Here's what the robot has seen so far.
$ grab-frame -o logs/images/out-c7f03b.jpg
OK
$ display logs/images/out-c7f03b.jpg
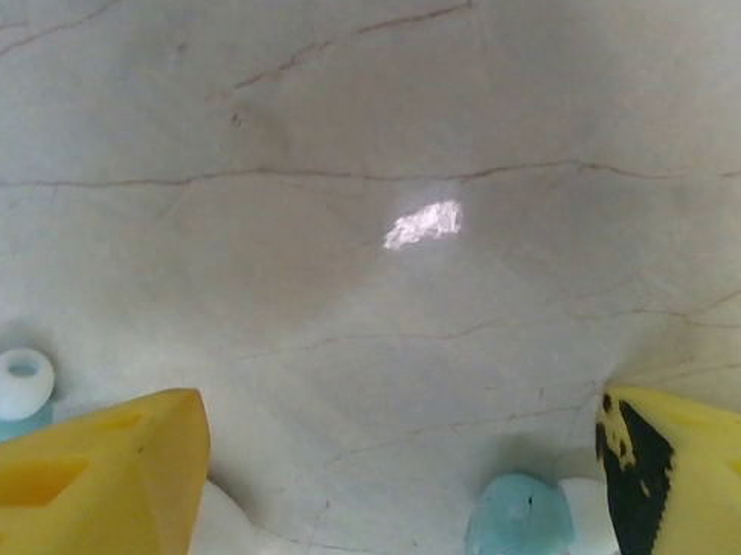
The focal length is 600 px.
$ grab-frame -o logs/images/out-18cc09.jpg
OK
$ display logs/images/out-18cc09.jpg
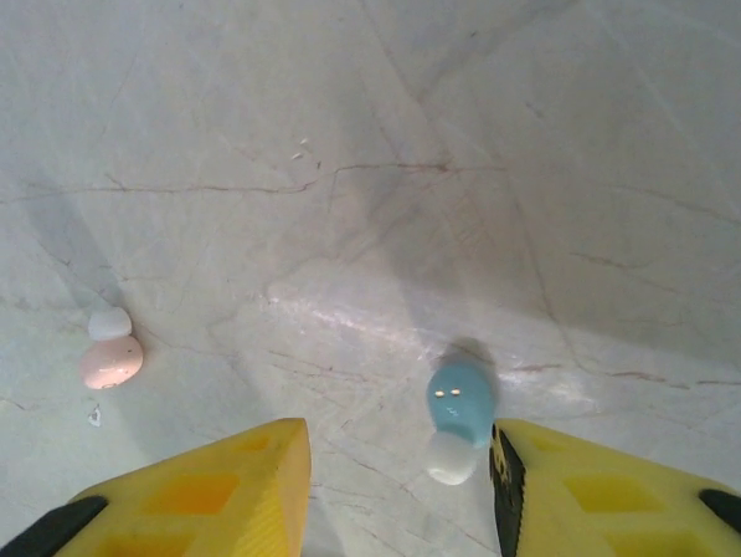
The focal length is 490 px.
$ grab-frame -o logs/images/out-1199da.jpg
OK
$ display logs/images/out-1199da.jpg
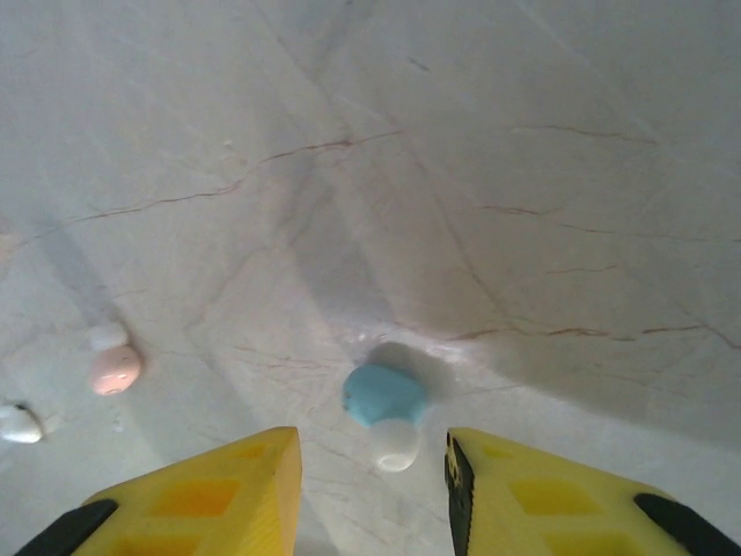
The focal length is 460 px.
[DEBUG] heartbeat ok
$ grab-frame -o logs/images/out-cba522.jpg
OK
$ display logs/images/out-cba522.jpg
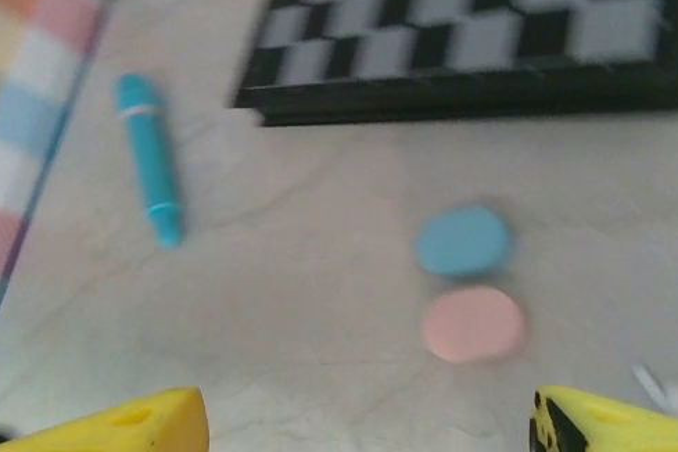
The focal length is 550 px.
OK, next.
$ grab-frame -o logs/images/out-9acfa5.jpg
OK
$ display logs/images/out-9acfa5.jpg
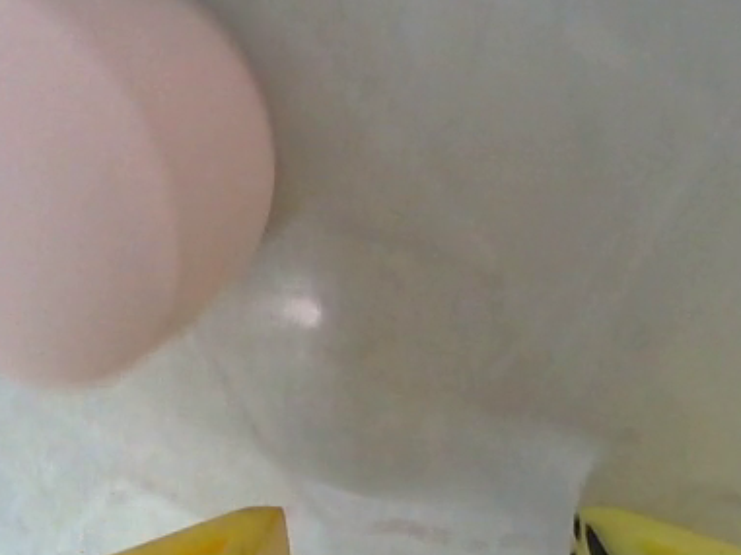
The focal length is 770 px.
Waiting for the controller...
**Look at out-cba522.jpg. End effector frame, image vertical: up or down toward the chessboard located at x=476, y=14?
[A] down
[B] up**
[B]

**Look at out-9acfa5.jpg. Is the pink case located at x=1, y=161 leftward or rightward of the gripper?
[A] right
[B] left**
[B]

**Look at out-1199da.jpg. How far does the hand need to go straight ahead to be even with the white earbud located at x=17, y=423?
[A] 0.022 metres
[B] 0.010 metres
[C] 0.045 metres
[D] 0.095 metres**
[D]

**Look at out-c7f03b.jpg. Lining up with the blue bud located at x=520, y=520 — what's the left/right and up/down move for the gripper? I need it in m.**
0.019 metres right / 0.017 metres down

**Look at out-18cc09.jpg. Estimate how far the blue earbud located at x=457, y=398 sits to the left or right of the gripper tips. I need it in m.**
0.015 metres right

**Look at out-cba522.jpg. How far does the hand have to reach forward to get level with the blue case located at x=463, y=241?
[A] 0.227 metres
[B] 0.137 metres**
[A]

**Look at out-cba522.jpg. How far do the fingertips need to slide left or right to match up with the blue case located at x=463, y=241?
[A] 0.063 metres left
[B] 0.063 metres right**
[B]

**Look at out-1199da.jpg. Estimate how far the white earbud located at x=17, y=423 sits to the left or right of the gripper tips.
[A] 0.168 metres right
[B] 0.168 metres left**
[B]

